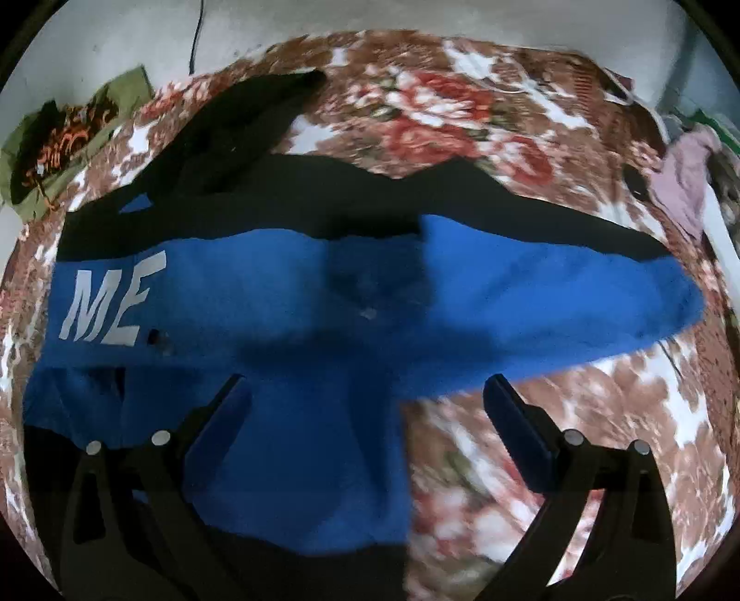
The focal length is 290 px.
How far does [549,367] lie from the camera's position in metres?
0.202

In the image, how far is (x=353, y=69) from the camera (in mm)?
411

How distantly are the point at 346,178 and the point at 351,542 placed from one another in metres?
0.331

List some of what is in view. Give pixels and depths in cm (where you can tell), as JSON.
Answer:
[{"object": "blanket", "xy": [505, 463]}, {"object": "hoodie", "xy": [296, 323], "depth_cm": 20.6}]

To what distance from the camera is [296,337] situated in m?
0.202

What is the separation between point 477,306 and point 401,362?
8.0cm

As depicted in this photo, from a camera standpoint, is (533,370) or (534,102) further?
(534,102)

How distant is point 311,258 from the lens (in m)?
0.232

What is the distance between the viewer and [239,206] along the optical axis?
262 millimetres

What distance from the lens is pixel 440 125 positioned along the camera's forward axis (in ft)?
1.200

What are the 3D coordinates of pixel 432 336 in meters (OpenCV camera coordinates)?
(0.045, 0.028, 0.205)

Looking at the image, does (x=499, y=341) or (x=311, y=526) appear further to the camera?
(x=499, y=341)

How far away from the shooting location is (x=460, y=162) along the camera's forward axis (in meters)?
0.261

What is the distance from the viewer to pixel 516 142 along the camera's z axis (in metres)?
0.354

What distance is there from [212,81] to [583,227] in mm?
795

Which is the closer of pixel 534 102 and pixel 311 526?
pixel 311 526

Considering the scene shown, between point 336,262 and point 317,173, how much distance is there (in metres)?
0.134

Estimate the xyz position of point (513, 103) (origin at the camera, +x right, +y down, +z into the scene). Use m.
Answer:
(0.266, -0.366, 0.387)
